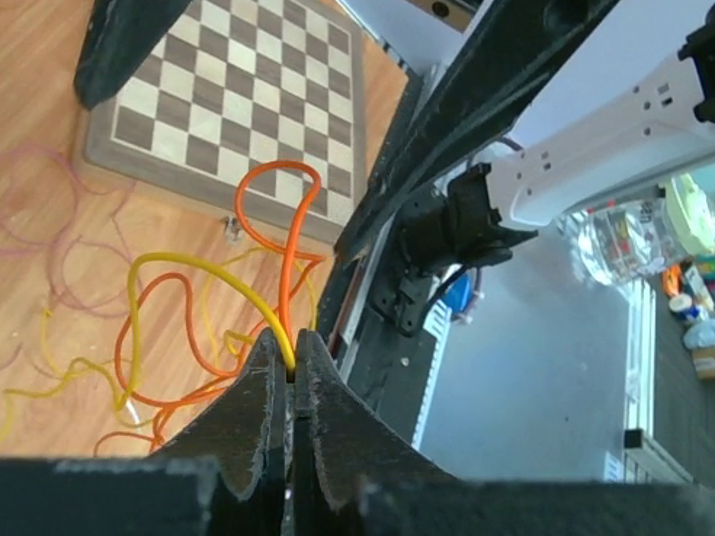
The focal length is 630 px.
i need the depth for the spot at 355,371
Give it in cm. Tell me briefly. Looks like 60.0 cm.
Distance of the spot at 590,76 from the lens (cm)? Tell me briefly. That's 83.8 cm.
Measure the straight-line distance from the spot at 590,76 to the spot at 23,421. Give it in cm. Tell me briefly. Roughly 76.6 cm.
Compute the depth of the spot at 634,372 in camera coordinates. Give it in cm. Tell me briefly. 101.3 cm.
